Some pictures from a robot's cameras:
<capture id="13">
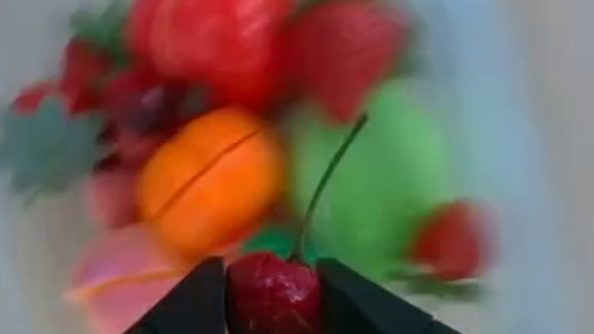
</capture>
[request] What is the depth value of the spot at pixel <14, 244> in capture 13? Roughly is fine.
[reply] 21 cm.
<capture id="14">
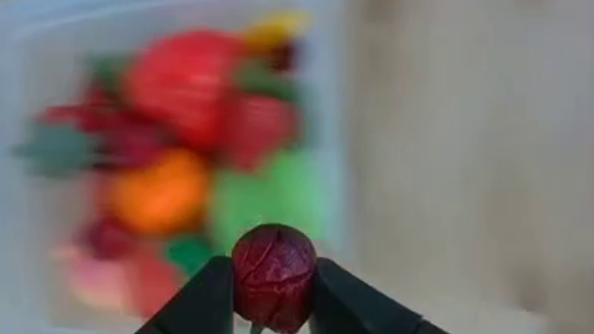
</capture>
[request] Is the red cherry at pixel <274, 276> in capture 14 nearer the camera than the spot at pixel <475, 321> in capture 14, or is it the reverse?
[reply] The red cherry at pixel <274, 276> in capture 14.
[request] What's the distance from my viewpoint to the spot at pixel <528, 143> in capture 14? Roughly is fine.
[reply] 24 cm.
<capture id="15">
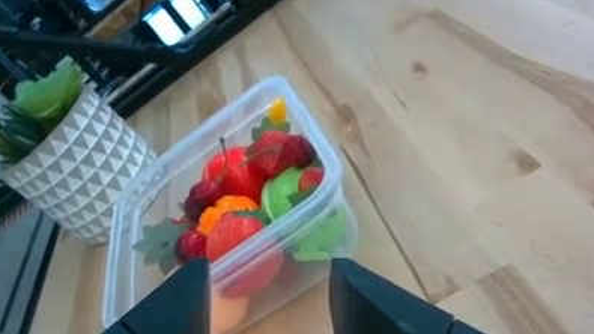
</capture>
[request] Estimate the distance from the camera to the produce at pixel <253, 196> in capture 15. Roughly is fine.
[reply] 34 cm.
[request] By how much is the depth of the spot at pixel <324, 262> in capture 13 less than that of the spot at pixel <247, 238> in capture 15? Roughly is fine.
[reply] 17 cm.
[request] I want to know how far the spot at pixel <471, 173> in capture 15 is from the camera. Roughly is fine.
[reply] 30 cm.
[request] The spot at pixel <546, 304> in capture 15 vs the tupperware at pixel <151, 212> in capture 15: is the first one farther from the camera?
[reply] No.
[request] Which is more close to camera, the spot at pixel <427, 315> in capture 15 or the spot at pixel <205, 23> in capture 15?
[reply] The spot at pixel <427, 315> in capture 15.
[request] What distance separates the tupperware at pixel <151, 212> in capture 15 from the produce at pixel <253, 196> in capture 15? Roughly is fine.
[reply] 10 cm.
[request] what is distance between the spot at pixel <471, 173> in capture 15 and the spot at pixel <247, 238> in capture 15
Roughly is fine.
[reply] 14 cm.
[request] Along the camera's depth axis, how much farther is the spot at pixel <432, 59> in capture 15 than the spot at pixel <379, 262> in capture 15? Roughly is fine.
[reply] 11 cm.
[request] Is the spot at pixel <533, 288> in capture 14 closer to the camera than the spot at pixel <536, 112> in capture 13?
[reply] No.
